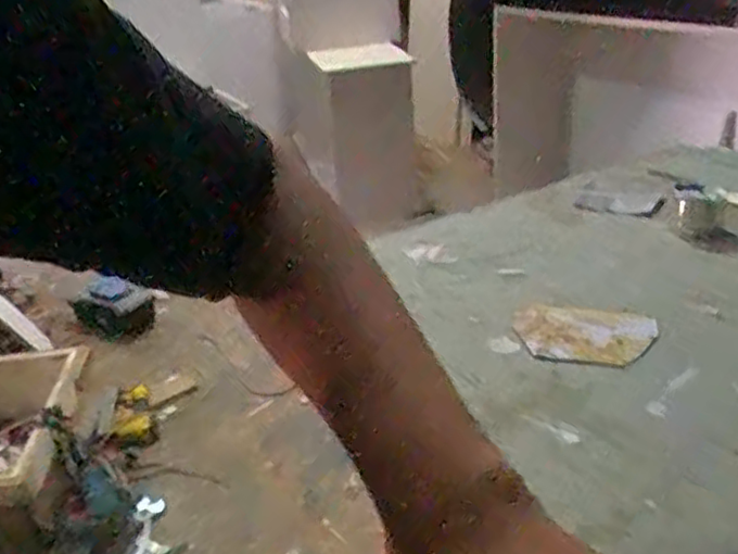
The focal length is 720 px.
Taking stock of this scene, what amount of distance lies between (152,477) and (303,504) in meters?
0.43

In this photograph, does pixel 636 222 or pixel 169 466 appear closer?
pixel 636 222

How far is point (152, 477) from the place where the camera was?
188.5 centimetres

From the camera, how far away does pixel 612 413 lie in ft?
2.28

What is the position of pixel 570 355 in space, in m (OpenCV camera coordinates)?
(0.220, 0.086, 0.784)

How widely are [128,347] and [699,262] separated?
74.97 inches

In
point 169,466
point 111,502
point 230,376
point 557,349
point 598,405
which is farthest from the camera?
point 230,376

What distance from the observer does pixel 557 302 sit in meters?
0.87

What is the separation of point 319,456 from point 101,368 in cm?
85.1

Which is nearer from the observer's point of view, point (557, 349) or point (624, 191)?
point (557, 349)

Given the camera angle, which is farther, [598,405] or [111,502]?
[111,502]

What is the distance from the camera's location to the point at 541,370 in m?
0.77

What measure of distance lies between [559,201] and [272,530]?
3.479ft

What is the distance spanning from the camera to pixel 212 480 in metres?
1.89

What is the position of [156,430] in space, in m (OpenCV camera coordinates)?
(-0.611, 0.442, 2.064)

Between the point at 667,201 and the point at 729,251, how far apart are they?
4.90 inches

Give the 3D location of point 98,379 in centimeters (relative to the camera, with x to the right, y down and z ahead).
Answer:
(-84.2, 31.9, 222.9)

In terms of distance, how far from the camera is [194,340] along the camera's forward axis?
2.38 m

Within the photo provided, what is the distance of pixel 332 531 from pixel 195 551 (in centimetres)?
32.9

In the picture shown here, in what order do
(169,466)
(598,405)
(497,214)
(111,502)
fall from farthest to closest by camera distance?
(169,466)
(111,502)
(497,214)
(598,405)

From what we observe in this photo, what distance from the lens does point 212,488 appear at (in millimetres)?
1860

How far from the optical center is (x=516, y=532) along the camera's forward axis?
257mm

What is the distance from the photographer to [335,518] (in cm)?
167.5
